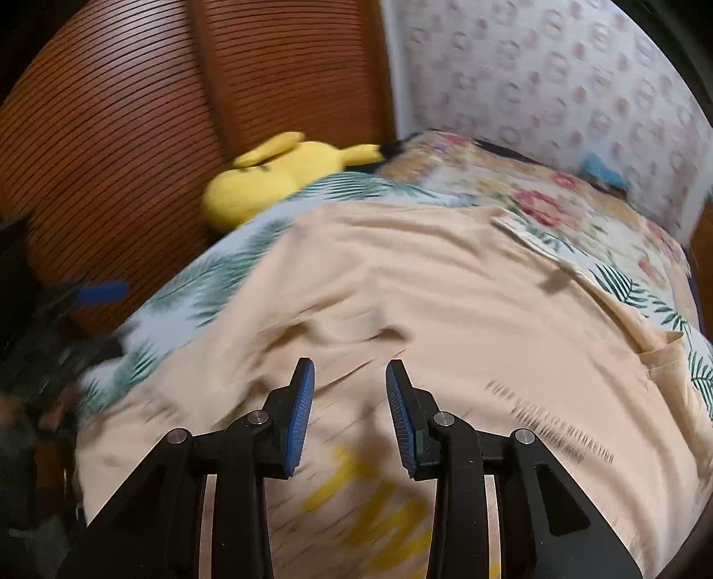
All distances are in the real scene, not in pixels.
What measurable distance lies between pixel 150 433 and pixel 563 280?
0.346 metres

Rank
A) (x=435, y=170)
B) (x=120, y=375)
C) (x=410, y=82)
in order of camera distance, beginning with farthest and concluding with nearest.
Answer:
(x=410, y=82) > (x=435, y=170) > (x=120, y=375)

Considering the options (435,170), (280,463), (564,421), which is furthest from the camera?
(435,170)

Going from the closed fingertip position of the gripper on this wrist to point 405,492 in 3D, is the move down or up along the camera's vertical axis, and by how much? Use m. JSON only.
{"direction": "down", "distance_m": 0.064}

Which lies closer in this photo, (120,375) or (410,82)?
(120,375)

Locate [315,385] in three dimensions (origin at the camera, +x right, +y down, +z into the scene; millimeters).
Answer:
(-20, 54, 158)

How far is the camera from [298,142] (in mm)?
635

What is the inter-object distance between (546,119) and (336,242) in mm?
1866

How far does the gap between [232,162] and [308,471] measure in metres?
0.740

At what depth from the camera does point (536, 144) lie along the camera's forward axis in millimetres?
1290

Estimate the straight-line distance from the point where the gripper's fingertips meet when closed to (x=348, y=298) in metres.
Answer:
0.079

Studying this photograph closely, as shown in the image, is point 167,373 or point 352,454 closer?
point 352,454

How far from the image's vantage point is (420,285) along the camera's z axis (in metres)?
0.201

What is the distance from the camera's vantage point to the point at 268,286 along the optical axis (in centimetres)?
22.0

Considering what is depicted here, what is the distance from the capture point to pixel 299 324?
0.188 meters

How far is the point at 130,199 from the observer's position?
507 mm

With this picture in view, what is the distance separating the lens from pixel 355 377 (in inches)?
6.21

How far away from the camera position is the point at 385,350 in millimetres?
167

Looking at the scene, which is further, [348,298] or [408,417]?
[348,298]

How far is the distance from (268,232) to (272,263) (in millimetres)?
74

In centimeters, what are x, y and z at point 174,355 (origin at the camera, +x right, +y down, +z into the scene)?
(-13.6, 4.7, 18.0)

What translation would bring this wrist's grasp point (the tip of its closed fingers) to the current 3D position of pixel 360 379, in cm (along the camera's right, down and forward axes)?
(0.6, 1.3, 2.7)

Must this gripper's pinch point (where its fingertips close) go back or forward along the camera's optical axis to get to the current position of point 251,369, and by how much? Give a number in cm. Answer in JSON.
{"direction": "forward", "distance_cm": 4.1}

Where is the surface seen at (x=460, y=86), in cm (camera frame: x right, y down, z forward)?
(76.1, -142.3, 135.4)

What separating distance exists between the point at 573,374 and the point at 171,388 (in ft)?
0.922

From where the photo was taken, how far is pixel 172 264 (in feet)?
2.242

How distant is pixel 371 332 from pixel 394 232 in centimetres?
10.9
